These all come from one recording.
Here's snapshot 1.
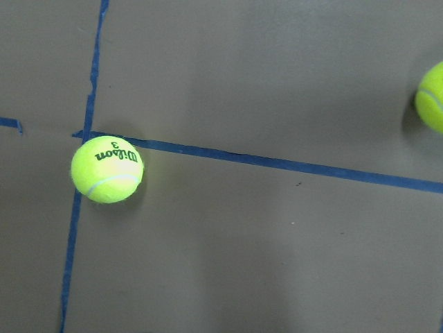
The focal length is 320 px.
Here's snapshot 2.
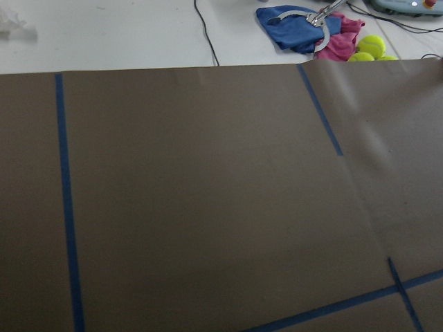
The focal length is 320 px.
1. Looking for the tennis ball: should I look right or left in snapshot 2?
Right
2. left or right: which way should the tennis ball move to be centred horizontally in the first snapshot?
Right
